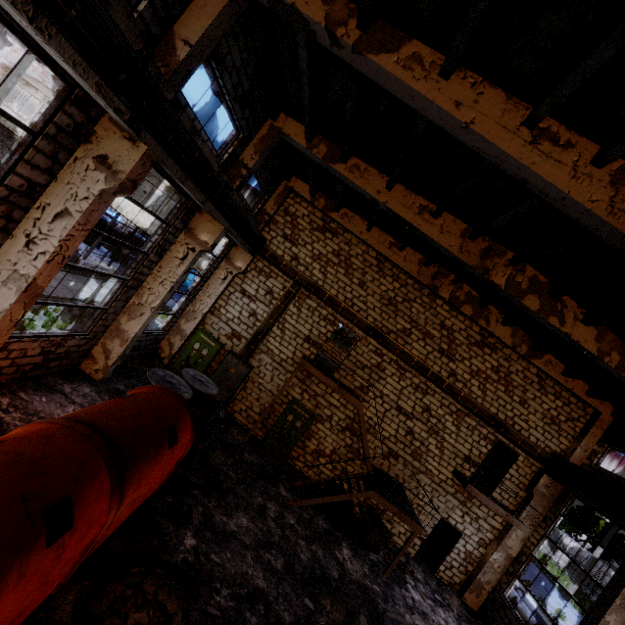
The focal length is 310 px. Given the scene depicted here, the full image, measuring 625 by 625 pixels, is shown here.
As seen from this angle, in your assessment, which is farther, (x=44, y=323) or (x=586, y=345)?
(x=44, y=323)

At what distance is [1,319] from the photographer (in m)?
5.55

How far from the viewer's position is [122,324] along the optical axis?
10031 mm

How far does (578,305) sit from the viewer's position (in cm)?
973

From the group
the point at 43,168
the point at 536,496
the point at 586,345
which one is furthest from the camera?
the point at 536,496

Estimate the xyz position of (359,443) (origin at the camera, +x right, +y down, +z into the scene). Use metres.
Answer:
(2.12, 5.97, 14.27)

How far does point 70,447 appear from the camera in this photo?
4557mm

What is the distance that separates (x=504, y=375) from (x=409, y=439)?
5167 mm

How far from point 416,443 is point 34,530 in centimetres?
1368

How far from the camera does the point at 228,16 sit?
19.4ft

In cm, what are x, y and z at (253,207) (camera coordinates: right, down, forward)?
(-265, -469, 1401)

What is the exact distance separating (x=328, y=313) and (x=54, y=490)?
1156 cm

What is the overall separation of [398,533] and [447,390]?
6.76 metres

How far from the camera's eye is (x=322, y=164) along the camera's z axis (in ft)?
34.0

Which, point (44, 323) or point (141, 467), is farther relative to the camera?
point (44, 323)

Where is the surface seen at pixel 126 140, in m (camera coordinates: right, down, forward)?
(-3.33, -3.08, 5.62)

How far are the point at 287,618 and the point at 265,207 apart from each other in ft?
46.0

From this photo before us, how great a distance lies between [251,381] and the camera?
14.5 m

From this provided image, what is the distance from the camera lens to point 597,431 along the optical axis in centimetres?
1365

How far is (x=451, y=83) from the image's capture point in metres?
5.52

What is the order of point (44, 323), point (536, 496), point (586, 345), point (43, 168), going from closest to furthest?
point (43, 168)
point (586, 345)
point (44, 323)
point (536, 496)

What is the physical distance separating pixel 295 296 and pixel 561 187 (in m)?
10.6

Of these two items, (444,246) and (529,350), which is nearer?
(444,246)
